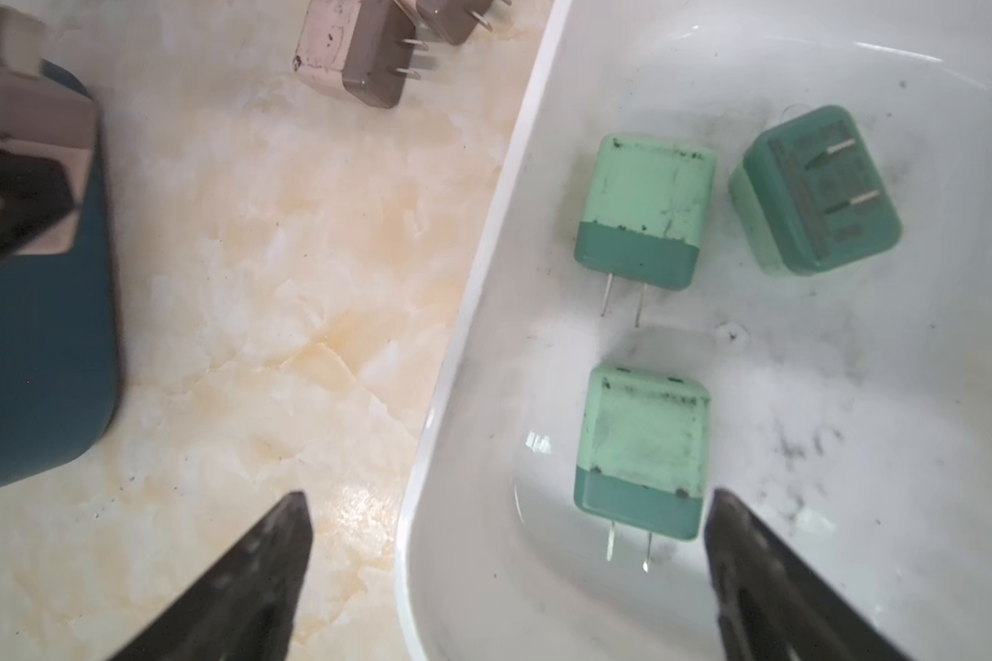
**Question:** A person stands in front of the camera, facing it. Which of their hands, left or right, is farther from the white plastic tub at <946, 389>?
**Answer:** right

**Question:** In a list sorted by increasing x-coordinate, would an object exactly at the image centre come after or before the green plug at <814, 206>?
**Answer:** before

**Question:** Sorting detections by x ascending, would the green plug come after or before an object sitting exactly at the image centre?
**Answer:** after

